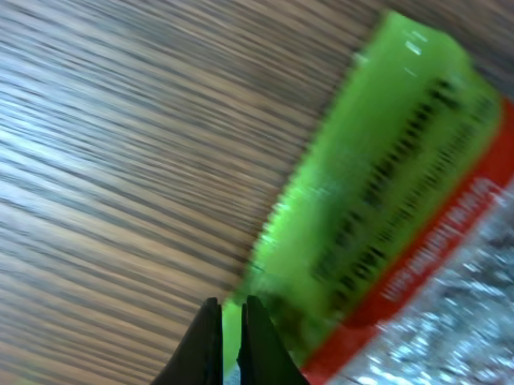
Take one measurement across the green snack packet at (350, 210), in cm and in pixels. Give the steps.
Physical span ≈ 3.9 cm
Endpoints: (291, 178), (443, 260)
Span in the image = √((443 − 291)² + (260 − 178)²) = 173 px
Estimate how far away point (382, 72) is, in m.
0.071
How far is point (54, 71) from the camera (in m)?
0.078
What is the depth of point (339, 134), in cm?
7.8
